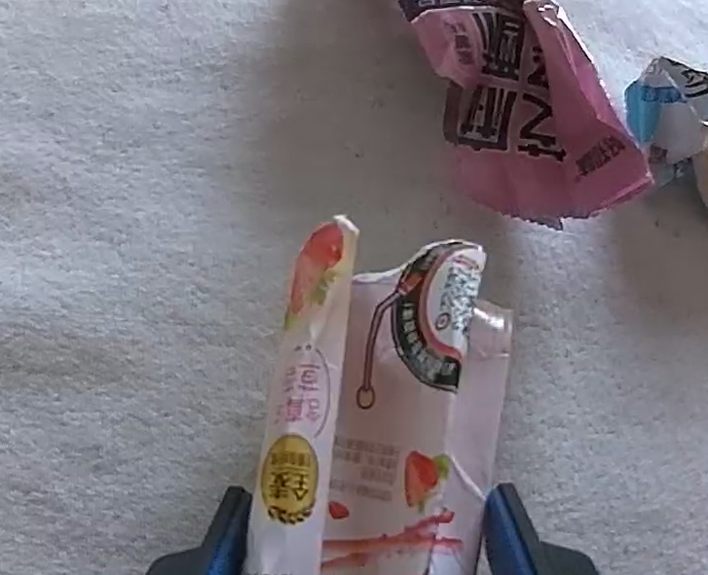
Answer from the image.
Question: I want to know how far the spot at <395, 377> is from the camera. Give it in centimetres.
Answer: approximately 11.1 centimetres

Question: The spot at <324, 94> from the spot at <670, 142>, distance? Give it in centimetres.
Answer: approximately 12.2 centimetres

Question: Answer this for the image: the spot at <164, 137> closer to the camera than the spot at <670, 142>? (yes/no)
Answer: yes

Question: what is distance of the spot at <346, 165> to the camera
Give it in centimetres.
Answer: approximately 17.4 centimetres

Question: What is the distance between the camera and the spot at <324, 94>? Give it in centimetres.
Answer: approximately 18.4 centimetres

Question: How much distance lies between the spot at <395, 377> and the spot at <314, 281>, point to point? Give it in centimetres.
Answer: approximately 2.4 centimetres

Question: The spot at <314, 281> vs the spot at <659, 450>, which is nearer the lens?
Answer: the spot at <314, 281>

